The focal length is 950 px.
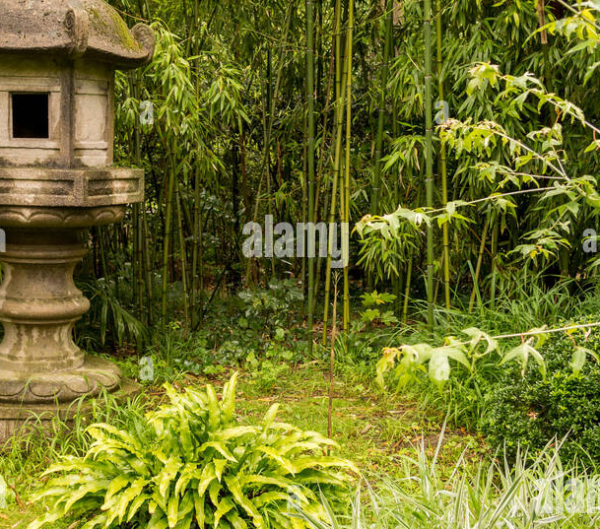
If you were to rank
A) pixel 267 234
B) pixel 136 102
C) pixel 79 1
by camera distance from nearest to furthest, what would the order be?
pixel 79 1
pixel 136 102
pixel 267 234

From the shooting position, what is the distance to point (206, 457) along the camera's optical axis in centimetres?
338

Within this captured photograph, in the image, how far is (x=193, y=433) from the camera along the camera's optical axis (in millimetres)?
3499

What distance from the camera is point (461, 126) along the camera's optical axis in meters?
2.75

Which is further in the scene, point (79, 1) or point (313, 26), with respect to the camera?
point (313, 26)

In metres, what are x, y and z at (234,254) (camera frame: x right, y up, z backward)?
(-0.47, 0.07, -6.90)

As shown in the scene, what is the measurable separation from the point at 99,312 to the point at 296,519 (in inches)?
107

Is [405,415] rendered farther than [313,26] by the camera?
No

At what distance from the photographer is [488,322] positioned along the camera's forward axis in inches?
193

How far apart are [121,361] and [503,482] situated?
9.61ft

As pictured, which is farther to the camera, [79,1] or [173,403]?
[79,1]

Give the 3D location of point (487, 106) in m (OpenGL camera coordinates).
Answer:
(0.99, 0.84, -5.10)

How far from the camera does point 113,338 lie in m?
5.72

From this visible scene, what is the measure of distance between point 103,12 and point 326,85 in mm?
2073

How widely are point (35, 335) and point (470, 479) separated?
2.10 m

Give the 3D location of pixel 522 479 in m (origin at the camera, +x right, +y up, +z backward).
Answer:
(0.68, -0.65, -2.89)

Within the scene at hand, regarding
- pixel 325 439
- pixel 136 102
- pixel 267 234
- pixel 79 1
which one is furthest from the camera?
pixel 267 234

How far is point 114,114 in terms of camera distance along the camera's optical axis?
5.03 m

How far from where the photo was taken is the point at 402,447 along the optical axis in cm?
427

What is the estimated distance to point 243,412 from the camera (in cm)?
469

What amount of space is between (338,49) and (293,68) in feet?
1.98

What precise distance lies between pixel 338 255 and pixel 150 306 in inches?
47.1

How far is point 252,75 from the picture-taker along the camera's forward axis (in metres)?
6.29
